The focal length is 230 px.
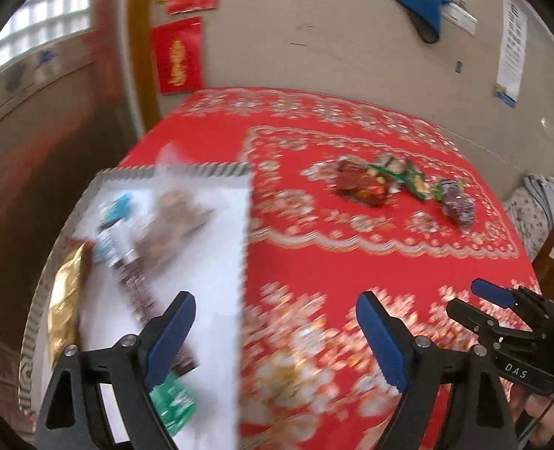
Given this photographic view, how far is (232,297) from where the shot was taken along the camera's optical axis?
0.19m

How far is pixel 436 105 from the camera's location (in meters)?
0.58

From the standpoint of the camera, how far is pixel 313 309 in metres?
0.19

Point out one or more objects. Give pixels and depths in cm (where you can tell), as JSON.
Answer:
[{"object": "tray", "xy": [243, 227]}, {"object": "small blue wrapper", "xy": [117, 208], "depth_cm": 22.1}]

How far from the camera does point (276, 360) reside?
0.16m

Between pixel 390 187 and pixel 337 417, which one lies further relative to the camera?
pixel 390 187

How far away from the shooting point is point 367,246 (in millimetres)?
244

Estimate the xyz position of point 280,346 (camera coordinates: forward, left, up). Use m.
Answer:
(0.167, -0.003, -0.099)

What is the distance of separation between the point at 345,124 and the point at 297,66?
0.923 feet

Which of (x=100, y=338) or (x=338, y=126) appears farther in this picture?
(x=338, y=126)

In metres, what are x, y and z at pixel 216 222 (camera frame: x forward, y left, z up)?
(0.244, 0.067, 0.003)

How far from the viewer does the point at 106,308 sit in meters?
0.17

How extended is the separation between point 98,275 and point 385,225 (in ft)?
1.13

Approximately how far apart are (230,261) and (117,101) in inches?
25.13

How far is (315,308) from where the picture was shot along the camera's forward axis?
0.631 feet

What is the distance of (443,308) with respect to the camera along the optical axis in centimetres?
19.5

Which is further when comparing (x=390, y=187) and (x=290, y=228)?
(x=390, y=187)

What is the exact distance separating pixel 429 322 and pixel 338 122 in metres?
0.44
